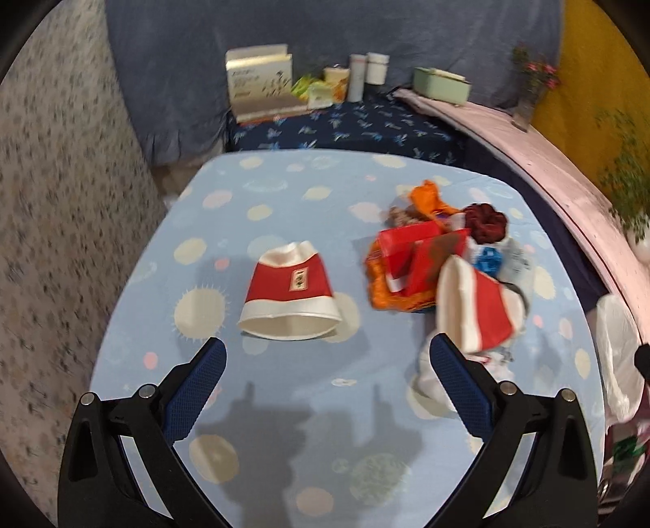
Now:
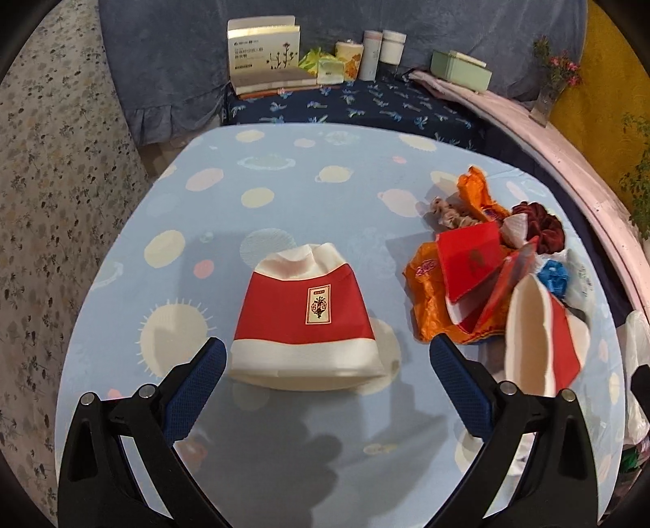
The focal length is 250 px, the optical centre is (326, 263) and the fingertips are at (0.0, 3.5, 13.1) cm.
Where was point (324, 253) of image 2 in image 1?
[304, 247]
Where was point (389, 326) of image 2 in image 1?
[351, 298]
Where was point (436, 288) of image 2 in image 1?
[383, 269]
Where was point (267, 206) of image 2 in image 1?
[266, 219]
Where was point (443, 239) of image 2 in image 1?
[384, 234]
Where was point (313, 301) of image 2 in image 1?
[295, 279]
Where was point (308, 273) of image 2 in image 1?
[293, 261]
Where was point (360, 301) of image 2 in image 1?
[326, 278]
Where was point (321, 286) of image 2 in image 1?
[301, 268]
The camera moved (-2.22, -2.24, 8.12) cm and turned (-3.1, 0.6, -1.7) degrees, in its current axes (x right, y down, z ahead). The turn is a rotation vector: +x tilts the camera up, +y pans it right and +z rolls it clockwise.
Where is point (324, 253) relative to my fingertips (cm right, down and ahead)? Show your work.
Match in image 1: (304, 247)
Lens distortion: small
Corrected for the turn = (304, 247) rotated by (3.1, -0.6, 1.7) degrees = (302, 233)
Parallax in x = 302 - 324 = -22 px
Pixels from centre = 302 - 326 = -24 px
Depth = (focal length * move right - pixels from centre * move ahead) / parallax = (250 * (-2.22) - (-24) * 8.12) / (-22) = (-555 - (-194.88)) / (-22) = -360.12 / (-22) = 16.4 cm
Right of the camera = (x - centre x) * depth / focal length = (324 - 326) * 16.4 / 250 = -0.1 cm
Down from the camera = (y - centre y) * depth / focal length = (253 - 263) * 16.4 / 250 = -0.7 cm
From the fingertips = (right, down, depth) - fingertips = (-0.1, -0.7, 16.4) - (0.0, 3.5, 13.1) = (-0.1, -4.2, 3.3) cm
Would closing now pinch that exact spot? no
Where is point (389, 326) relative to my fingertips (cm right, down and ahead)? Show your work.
Match in image 1: (351, 298)
Lens distortion: small
Corrected for the turn = (351, 298) rotated by (3.1, -0.6, 1.7) degrees = (347, 285)
Parallax in x = 347 - 389 = -42 px
Pixels from centre = 347 - 326 = 21 px
Depth = (focal length * move right - pixels from centre * move ahead) / parallax = (250 * (-2.22) - 21 * 8.12) / (-42) = (-555 - 170.52) / (-42) = -725.52 / (-42) = 17.3 cm
Right of the camera ~ 4.6 cm
Down from the camera ~ 4.5 cm
From the fingertips = (right, down, depth) - fingertips = (4.6, 4.5, 17.3) - (0.0, 3.5, 13.1) = (4.6, 1.0, 4.2) cm
Would closing now pinch that exact spot? no
